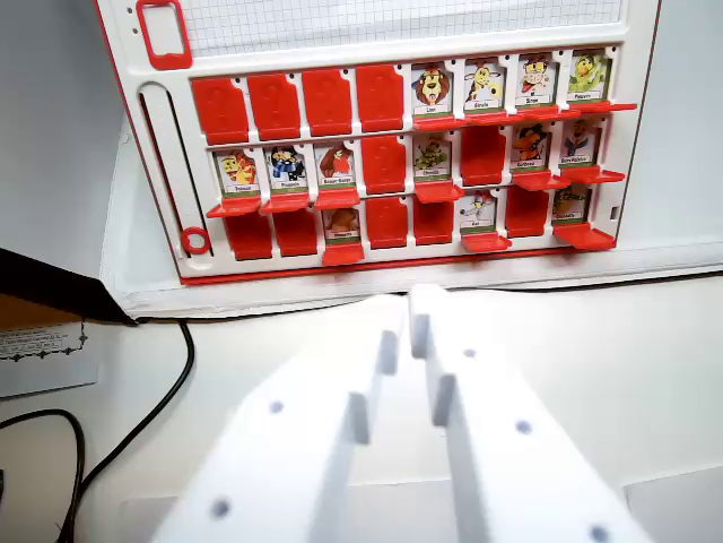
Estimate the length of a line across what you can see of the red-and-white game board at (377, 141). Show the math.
True span ≈ 31.5 cm
Endpoints: (138, 141), (634, 141)
Span in pixels = 634 − 138 = 496 px
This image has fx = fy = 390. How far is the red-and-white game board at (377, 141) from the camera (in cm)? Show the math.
Depth = focal length × true span ÷ span in pixels = 390 × 31.5 ÷ 496 = 24.8 cm
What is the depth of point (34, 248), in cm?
23.6
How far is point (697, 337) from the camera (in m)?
0.277
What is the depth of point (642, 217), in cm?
28.4
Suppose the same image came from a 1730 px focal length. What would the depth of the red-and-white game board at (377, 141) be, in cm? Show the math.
Depth = focal length × true span ÷ span in pixels = 1730 × 31.5 ÷ 496 = 109.9 cm
